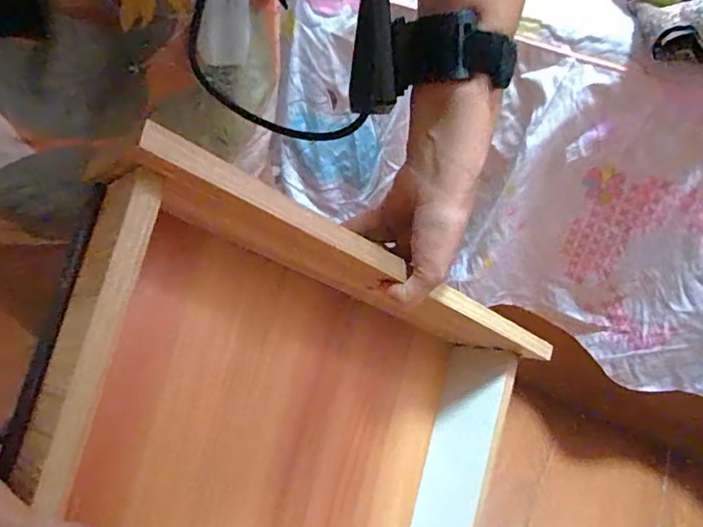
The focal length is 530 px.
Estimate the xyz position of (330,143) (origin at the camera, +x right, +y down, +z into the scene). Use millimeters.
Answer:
(-23, -131, 620)

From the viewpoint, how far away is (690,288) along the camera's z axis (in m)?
0.483

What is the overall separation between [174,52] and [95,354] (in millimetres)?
218

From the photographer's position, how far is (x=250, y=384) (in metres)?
0.408

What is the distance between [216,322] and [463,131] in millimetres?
215

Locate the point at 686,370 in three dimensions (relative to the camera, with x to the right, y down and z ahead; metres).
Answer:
(0.357, 0.115, 0.541)

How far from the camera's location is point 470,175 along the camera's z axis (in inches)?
13.47

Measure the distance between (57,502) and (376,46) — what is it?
307 mm

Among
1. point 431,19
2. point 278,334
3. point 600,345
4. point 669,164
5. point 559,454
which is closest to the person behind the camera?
point 431,19

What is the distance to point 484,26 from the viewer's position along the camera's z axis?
319 mm

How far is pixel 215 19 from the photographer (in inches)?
15.17

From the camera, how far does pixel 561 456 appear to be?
0.713 metres

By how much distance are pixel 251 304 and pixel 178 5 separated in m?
0.203

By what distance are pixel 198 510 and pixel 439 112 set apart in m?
0.321

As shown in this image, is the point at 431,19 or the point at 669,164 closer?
the point at 431,19

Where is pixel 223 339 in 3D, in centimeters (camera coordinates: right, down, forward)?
(-9.6, 5.9, 39.1)

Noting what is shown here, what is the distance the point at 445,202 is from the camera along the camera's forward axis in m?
0.346

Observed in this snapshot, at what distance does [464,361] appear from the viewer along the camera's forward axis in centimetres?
53.1

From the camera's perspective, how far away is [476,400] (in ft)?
1.625

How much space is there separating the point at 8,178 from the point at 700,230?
55.7cm

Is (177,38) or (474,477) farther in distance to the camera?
(474,477)

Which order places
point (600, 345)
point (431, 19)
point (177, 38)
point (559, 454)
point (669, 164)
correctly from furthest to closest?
point (559, 454) > point (600, 345) > point (669, 164) > point (177, 38) > point (431, 19)

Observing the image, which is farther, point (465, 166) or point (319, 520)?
point (319, 520)
